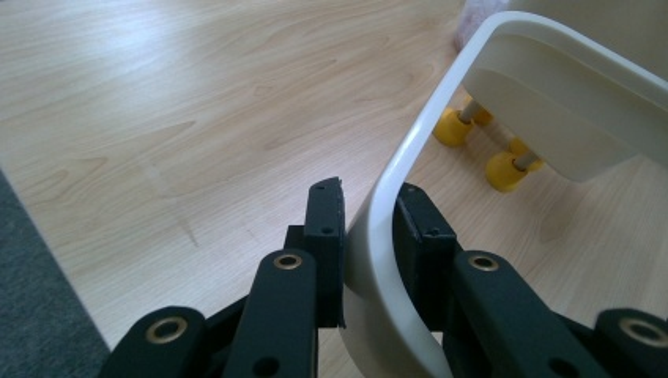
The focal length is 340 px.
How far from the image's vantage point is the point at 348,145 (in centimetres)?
32.2

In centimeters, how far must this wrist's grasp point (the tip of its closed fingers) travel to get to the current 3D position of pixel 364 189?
18.8

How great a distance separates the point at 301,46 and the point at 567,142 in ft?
0.899

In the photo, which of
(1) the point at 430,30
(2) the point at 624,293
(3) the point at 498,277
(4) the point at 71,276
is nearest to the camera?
(3) the point at 498,277

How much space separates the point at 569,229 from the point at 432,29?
0.313 m

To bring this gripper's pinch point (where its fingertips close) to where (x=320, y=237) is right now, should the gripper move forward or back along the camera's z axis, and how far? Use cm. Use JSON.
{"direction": "back", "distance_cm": 3.7}

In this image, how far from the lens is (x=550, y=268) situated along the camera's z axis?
0.313m

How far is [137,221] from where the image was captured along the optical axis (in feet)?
0.769

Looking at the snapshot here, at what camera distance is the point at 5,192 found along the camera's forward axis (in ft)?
2.620

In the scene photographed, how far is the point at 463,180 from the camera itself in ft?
1.117

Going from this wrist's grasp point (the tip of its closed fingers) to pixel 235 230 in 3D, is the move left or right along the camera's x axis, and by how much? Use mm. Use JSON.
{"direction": "left", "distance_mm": 81}

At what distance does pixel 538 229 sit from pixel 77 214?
38.7 centimetres

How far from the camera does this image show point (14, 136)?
0.790ft

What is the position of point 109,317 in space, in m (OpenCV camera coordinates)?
(-0.134, 0.076, 0.202)

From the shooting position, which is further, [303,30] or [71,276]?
[303,30]

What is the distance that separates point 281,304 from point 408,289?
0.115ft

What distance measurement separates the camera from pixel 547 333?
0.169ft

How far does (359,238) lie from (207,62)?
30.6 centimetres

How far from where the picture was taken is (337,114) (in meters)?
0.339

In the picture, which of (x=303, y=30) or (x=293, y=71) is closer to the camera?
(x=293, y=71)

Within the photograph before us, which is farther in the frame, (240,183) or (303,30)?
(303,30)

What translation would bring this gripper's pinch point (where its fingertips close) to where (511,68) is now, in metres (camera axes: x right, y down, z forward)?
(0.085, -0.072, 0.067)

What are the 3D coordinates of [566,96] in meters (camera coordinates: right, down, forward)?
(0.122, -0.049, 0.178)

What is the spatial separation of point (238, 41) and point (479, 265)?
13.94 inches

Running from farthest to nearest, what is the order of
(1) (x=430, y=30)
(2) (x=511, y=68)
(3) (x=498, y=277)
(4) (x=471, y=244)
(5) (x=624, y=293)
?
(1) (x=430, y=30)
(5) (x=624, y=293)
(4) (x=471, y=244)
(2) (x=511, y=68)
(3) (x=498, y=277)

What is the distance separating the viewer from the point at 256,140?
296 millimetres

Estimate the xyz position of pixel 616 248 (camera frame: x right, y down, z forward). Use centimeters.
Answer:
(29.3, 6.1, 35.1)
